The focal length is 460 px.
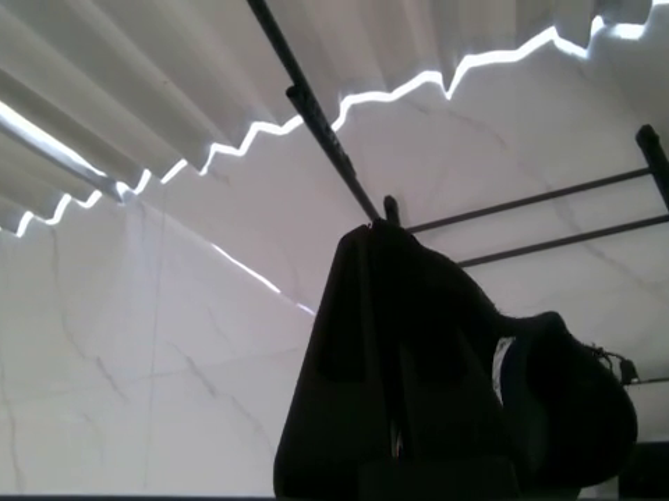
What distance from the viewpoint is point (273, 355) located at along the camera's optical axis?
53.51 inches

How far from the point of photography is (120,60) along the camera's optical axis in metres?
1.285

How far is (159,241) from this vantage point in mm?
1658

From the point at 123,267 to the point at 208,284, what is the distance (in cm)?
38.8

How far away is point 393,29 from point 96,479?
5.411ft

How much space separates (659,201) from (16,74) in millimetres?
1778

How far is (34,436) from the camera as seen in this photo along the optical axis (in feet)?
5.080

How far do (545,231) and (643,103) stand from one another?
0.461 meters

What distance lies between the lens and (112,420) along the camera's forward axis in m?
1.465

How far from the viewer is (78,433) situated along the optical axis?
1491 millimetres

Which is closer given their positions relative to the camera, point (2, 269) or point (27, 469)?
point (27, 469)

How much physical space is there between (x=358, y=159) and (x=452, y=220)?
15.08 inches

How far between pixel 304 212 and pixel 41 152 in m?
0.935

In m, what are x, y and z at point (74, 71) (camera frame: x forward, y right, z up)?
(1.299, -0.753, 0.519)

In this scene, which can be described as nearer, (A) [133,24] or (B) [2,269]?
(A) [133,24]

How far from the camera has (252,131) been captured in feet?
5.396

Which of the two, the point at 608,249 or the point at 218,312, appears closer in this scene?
the point at 608,249

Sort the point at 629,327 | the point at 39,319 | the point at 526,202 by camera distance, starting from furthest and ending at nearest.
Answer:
the point at 39,319, the point at 526,202, the point at 629,327

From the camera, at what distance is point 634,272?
111.1cm

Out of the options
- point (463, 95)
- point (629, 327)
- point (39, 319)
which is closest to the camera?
point (629, 327)

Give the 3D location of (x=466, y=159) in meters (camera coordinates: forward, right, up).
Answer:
(1.372, 0.397, 0.275)

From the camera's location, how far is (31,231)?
1.885 m

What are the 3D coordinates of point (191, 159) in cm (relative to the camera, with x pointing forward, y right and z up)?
(167.8, -53.1, 33.8)
